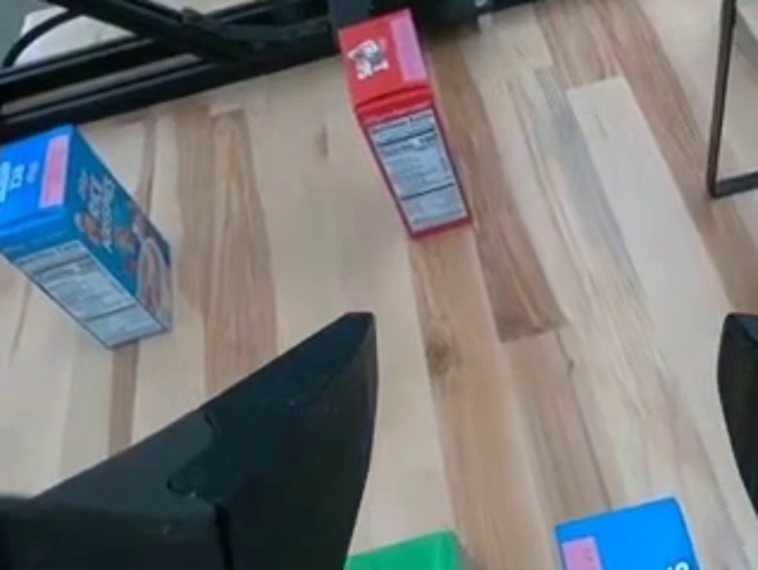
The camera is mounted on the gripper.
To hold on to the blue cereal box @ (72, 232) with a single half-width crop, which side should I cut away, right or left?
Right.
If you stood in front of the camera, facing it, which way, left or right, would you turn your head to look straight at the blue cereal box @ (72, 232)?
Right.
